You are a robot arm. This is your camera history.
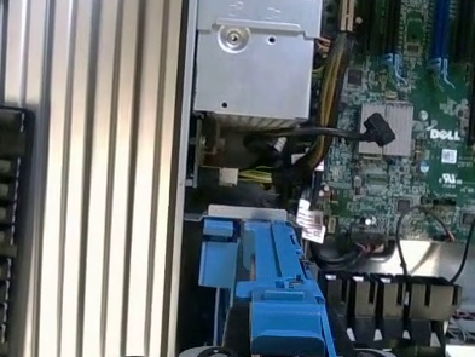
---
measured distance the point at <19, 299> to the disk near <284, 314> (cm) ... 38.2
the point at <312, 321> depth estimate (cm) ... 11.7
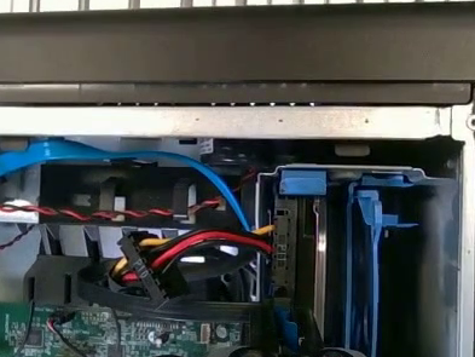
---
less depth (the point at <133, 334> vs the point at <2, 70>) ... point at <2, 70>
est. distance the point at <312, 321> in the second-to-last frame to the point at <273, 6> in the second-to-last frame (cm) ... 18.9
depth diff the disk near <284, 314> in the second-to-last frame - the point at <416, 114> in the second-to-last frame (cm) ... -29.1
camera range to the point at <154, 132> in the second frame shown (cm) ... 16.4
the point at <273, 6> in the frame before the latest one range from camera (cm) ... 25.6
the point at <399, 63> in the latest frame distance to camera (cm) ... 15.2
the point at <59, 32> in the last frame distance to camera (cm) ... 17.2
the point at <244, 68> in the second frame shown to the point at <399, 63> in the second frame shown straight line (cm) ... 5.0
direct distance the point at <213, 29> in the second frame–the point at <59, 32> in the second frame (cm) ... 5.6
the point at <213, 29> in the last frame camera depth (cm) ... 16.4
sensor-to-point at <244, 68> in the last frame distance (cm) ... 16.0
